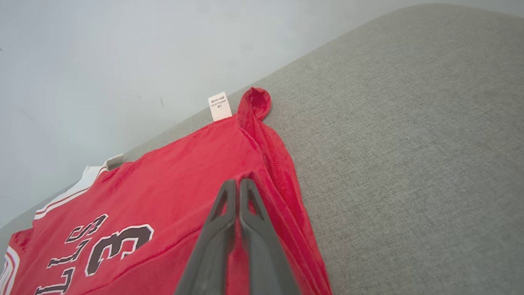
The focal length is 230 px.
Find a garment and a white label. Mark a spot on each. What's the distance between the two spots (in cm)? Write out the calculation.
Garment: at (96, 261), depth ≈ 22.1 cm
White label: at (218, 100), depth ≈ 29.2 cm
Difference across the image ≈ 21.4 cm
Depth difference = 29.2 - 22.1 = 7.1 cm
Straight-line distance = √(difference across the image² + depth difference²) = √(21.4² + 7.1²) = 22.5 cm
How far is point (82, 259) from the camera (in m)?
0.235
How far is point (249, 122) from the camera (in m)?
0.238
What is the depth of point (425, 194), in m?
0.140
